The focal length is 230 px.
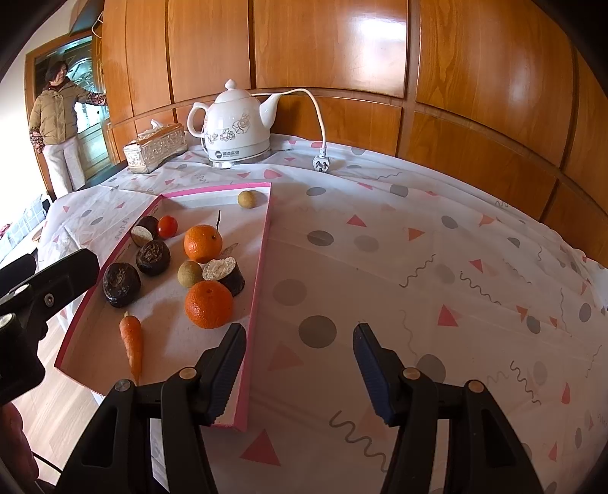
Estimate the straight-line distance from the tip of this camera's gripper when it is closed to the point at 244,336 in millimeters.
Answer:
34

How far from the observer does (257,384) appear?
14.9 cm

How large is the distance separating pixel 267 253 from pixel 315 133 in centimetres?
38.3

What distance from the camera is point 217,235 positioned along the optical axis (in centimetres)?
22.5

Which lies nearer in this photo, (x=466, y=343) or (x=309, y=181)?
(x=466, y=343)

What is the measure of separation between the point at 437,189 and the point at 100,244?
59.7cm

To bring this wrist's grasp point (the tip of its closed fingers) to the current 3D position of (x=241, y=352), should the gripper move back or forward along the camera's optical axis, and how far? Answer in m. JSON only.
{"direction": "back", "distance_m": 0.028}

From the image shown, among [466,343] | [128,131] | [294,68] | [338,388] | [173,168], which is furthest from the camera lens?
[128,131]

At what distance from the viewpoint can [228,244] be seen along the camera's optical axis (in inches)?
10.12

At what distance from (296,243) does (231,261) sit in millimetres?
84

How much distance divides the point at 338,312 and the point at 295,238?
107mm

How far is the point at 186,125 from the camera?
0.636 metres

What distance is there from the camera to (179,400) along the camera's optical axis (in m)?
0.058

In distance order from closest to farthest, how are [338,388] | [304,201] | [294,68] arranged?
[338,388] → [304,201] → [294,68]

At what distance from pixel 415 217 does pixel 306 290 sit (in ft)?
0.695

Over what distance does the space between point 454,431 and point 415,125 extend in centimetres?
49.5

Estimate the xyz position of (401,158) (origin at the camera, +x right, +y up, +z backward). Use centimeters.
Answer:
(21.9, 22.7, -42.8)

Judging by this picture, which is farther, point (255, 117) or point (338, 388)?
point (255, 117)

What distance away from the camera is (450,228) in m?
0.291

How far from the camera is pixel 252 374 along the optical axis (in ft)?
0.506

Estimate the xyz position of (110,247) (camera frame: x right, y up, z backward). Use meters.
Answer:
(-0.283, 0.025, -0.267)

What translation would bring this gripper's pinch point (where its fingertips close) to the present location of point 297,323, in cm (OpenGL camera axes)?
(-0.2, -1.2, -5.8)

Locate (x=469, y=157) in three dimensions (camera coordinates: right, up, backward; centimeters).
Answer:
(34.3, 21.6, -34.0)

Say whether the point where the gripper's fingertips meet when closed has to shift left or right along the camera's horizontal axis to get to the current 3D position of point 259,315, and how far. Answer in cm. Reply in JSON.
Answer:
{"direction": "left", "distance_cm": 3.4}

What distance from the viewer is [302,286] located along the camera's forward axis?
0.216m

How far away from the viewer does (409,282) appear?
0.223 m

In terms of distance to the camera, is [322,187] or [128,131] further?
[128,131]
